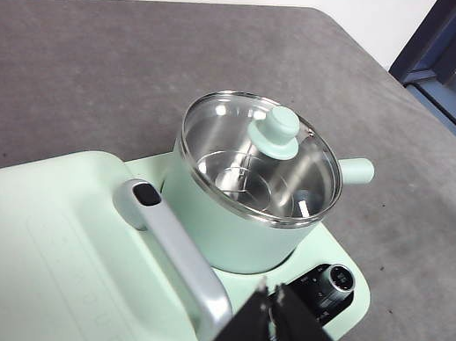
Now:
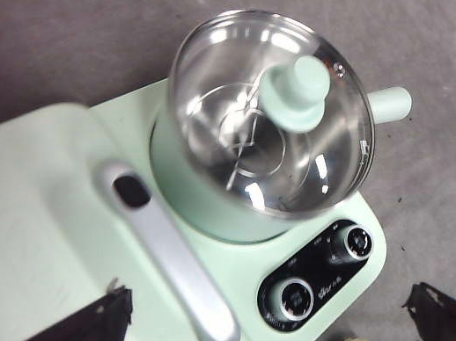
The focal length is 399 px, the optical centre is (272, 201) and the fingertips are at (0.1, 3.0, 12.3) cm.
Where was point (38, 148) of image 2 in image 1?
[73, 174]
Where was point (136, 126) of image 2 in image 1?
[149, 179]
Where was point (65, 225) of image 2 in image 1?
[88, 227]
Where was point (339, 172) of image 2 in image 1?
[314, 202]
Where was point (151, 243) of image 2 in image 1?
[158, 230]
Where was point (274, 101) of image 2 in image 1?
[260, 137]
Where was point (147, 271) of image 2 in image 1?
[154, 269]
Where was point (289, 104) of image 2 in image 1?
[271, 140]
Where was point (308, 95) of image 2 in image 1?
[284, 128]
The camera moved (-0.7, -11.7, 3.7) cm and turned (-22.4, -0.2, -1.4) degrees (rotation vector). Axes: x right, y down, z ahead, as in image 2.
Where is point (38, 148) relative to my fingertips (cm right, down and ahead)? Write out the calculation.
In image 1: (73, 174)
Lens distortion: small
Without the rotation = (73, 174) rotated by (22.4, 0.2, 1.4) degrees = (55, -1)
Shift in y = -1 - 148 = -149 px
Pixels from centre = -1 - 201 = -202 px
Depth = (focal length · move down - pixels from centre · move ahead) / shift = (399 · (-11.7) - (-202) · 3.7) / (-149) = (-4668.3 - (-747.4)) / (-149) = -3920.9 / (-149) = 26.3 cm
Right of the camera = (x - centre x) · depth / focal length = (38 - 272) · 26.3 / 399 = -15.4 cm
Down from the camera = (y - centre y) · depth / focal length = (148 - 201) · 26.3 / 399 = -3.5 cm
From the fingertips = (right, down, depth) - fingertips = (-15.4, -3.5, 26.3) - (0.1, 3.0, 12.3) = (-15.5, -6.5, 14.0) cm
Between the fingers? no
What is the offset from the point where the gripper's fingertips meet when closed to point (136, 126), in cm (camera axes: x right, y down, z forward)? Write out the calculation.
In image 1: (149, 179)
Lens distortion: small
Without the rotation = (149, 179) rotated by (22.4, 0.2, 1.4) degrees = (140, 7)
Shift in y = 7 - 126 = -119 px
Pixels from centre = 7 - 201 = -194 px
Depth = (focal length · move down - pixels from centre · move ahead) / shift = (399 · (-11.7) - (-194) · 3.7) / (-119) = (-4668.3 - (-717.8)) / (-119) = -3950.5 / (-119) = 33.2 cm
Right of the camera = (x - centre x) · depth / focal length = (136 - 272) · 33.2 / 399 = -11.3 cm
Down from the camera = (y - centre y) · depth / focal length = (126 - 201) · 33.2 / 399 = -6.2 cm
From the fingertips = (right, down, depth) - fingertips = (-11.3, -6.2, 33.2) - (0.1, 3.0, 12.3) = (-11.4, -9.2, 20.9) cm
Between the fingers? no
